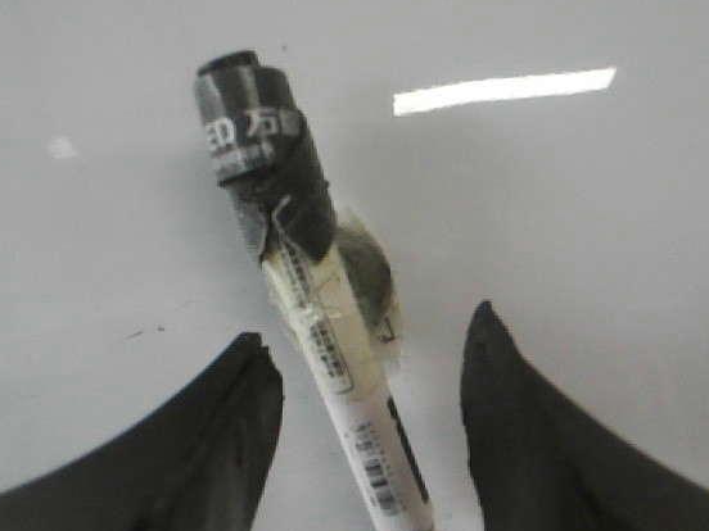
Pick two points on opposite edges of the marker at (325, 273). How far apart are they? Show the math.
Real size ~ 10.9 cm
Edges: (226, 56), (428, 498)
Apparent size = sqrt((428 - 226)**2 + (498 - 56)**2) = 486 px
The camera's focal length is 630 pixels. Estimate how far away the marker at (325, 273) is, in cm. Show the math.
Depth = focal length * real size / apparent size = 630 * 10.9 / 486 = 14.1 cm
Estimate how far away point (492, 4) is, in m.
0.15
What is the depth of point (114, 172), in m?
0.15
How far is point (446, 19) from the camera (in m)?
0.15
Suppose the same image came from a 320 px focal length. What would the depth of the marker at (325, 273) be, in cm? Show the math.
Depth = focal length * real size / apparent size = 320 * 10.9 / 486 = 7.2 cm
